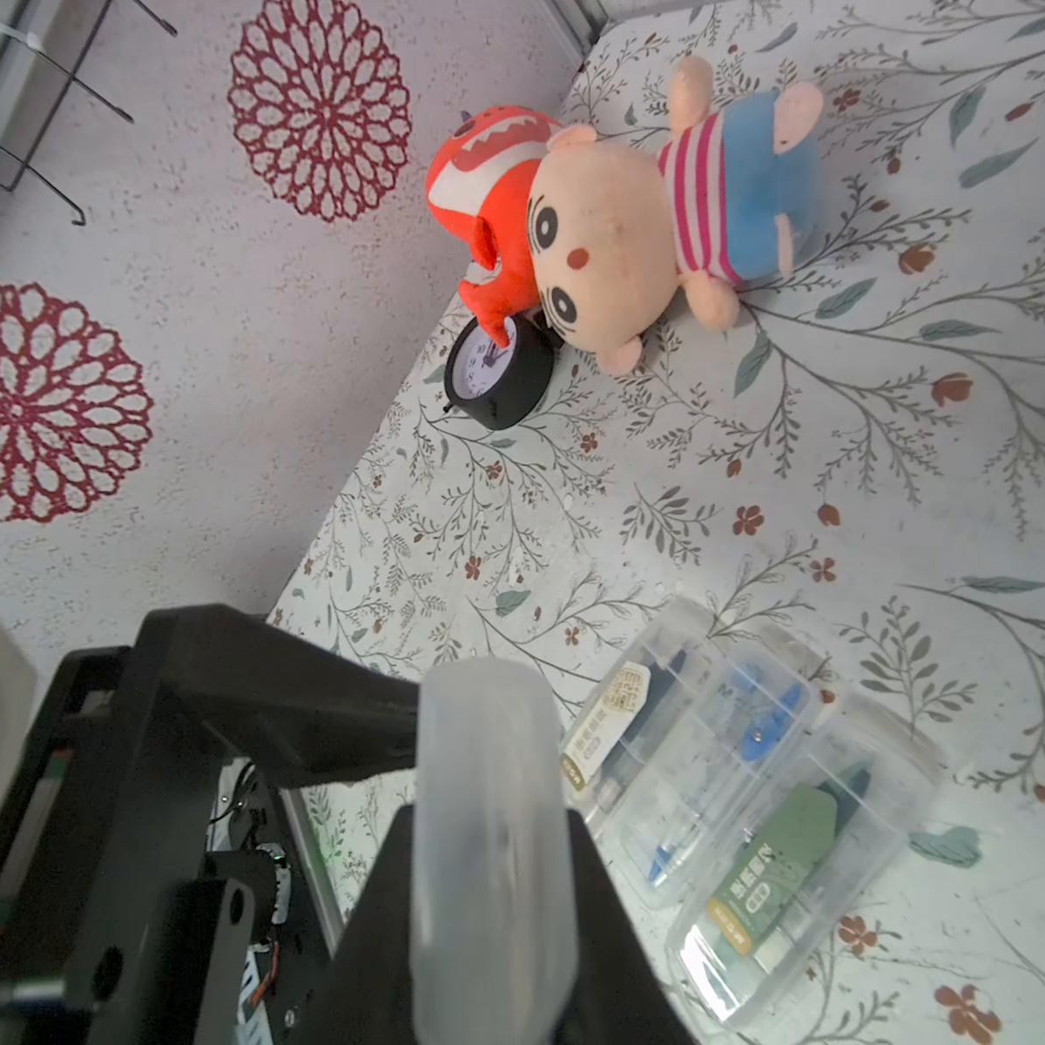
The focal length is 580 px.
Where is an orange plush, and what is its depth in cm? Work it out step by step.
Pixel: (488, 161)
Opposite edges: (474, 316), (498, 107)
Apparent size = √((498 − 474)² + (316 − 107)²) = 210 px
Actual size ≈ 17.4 cm
Depth = focal length × actual size ÷ apparent size = 580 × 17.4 ÷ 210 = 48.1 cm
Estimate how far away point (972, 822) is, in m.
0.224
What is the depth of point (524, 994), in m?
0.066
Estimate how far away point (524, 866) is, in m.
0.074
